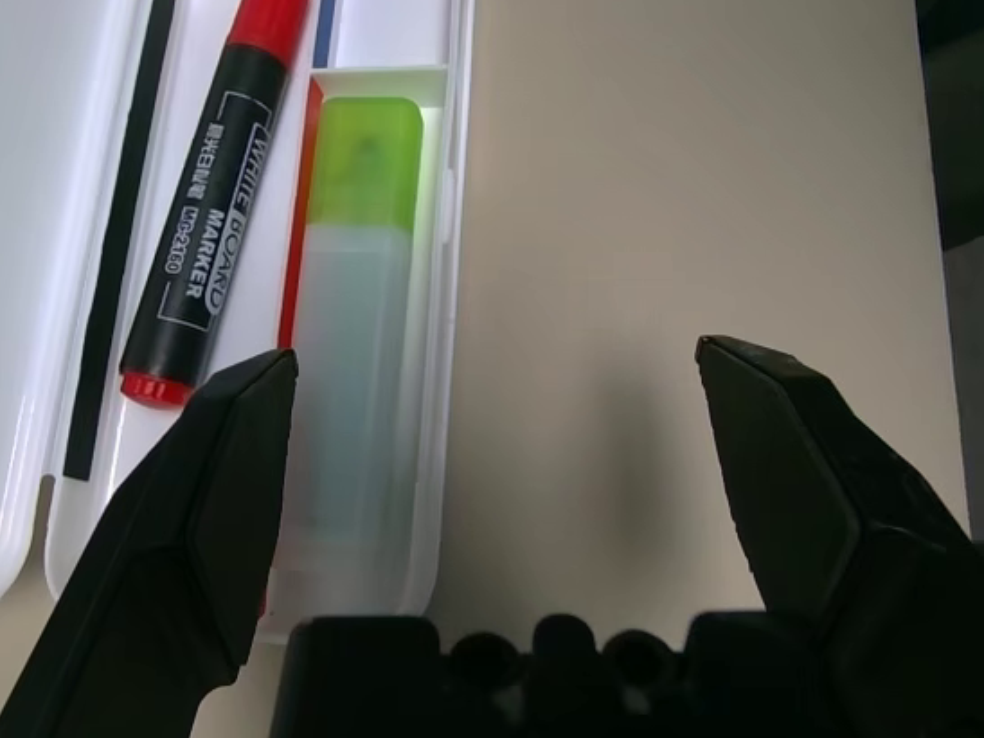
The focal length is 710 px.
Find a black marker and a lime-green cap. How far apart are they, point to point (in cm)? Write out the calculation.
Black marker: pixel (187, 281), depth: about 16.7 cm
Lime-green cap: pixel (367, 150), depth: about 17.3 cm
Difference in the image plane: about 5.3 cm
Depth difference = 17.3 - 16.7 = 0.6 cm
Distance = sqrt(difference in the image plane^2 + depth difference^2) = sqrt(5.3^2 + 0.6^2) = 5.3 cm
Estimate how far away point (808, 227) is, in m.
0.17
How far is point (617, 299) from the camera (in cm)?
17.2
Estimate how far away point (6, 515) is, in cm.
15.5
